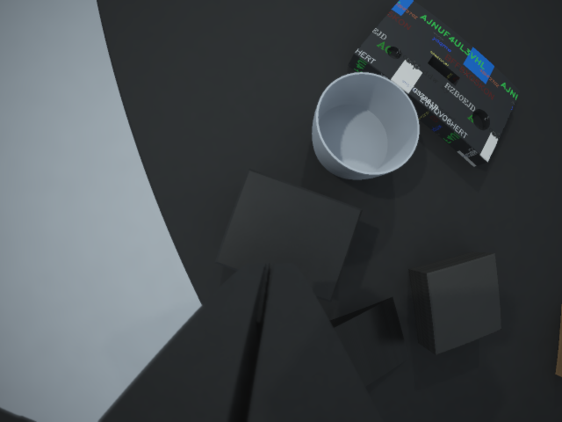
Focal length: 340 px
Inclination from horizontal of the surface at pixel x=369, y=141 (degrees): 0
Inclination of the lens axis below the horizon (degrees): 85
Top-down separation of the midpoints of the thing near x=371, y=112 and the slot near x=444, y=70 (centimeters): 8
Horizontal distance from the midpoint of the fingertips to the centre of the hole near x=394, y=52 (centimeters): 15
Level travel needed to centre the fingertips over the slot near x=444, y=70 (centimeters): 17
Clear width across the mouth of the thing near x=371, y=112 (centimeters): 6
